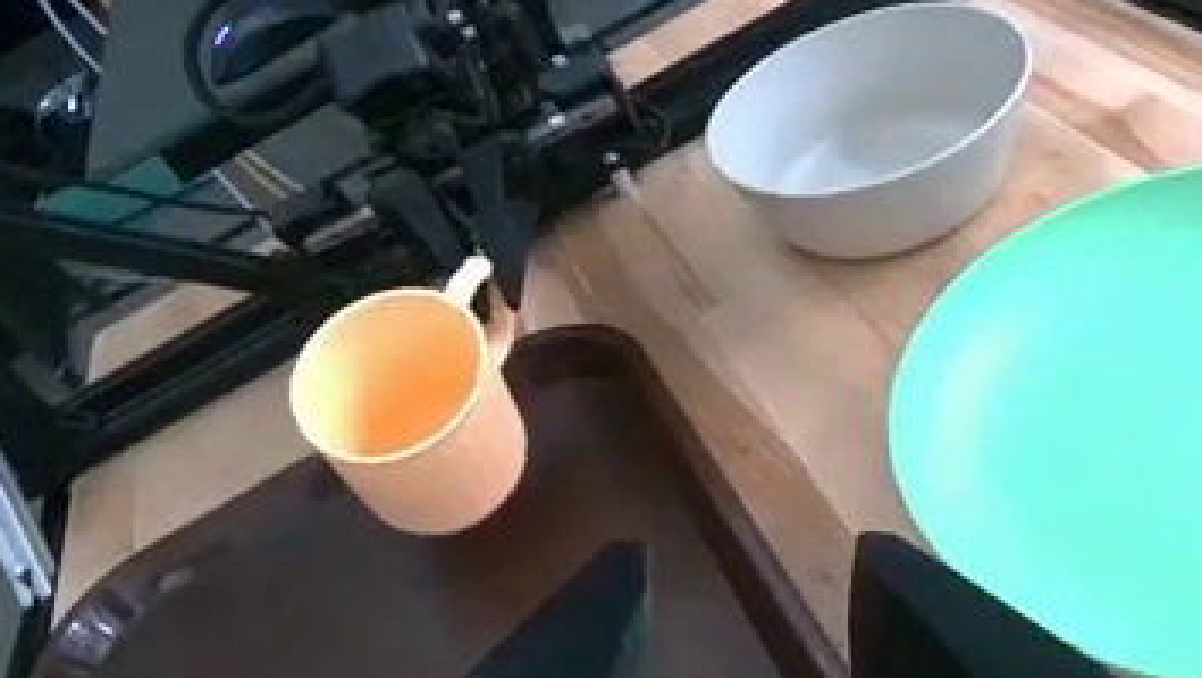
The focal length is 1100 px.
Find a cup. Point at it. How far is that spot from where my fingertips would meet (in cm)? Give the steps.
Where the fingertips would meet: pixel (743, 580), depth ≈ 10.9 cm
Cup: pixel (403, 403), depth ≈ 53.2 cm
Forward = object depth − fingertip depth = 53.2 − 10.9 = 42.3 cm
Right of the fingertips ≈ -12.3 cm
Down from the fingertips ≈ -1.3 cm
Total distance = √(forward² + right² + down²) = √(42.3² + (-12.3)² + (-1.3)²) = 44.1 cm
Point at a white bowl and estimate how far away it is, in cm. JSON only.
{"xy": [859, 137], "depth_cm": 64.5}
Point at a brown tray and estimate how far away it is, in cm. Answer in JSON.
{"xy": [274, 638], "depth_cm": 54.0}
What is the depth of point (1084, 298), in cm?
47.8
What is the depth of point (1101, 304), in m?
0.476
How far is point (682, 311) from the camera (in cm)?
60.8
